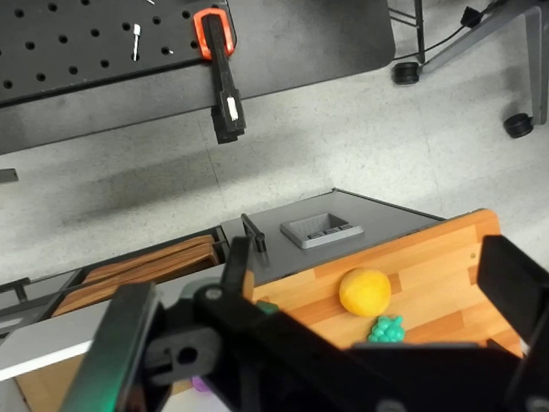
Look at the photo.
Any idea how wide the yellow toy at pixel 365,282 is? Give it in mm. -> 69
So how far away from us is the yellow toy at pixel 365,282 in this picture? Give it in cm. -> 55.7
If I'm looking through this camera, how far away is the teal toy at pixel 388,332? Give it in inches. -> 22.6
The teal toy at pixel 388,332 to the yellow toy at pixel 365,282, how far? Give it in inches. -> 3.2
